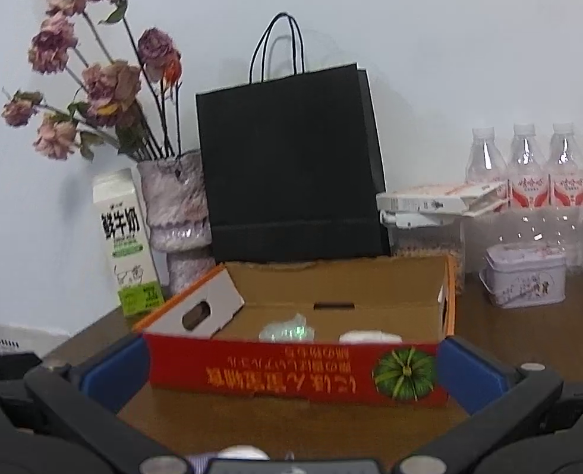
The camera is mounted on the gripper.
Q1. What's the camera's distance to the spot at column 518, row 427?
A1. 66 millimeters

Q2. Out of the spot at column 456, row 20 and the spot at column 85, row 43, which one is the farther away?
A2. the spot at column 85, row 43

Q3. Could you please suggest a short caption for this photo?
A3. Open box and household items on a table

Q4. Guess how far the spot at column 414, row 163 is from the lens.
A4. 651 millimeters

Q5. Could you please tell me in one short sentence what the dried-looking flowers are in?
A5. The flowers are in a mottled, pale vase.

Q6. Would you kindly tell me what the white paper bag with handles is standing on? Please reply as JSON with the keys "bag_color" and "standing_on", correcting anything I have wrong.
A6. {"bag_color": "black, not white", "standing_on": "table"}

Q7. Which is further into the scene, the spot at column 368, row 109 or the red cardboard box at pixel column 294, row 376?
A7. the spot at column 368, row 109

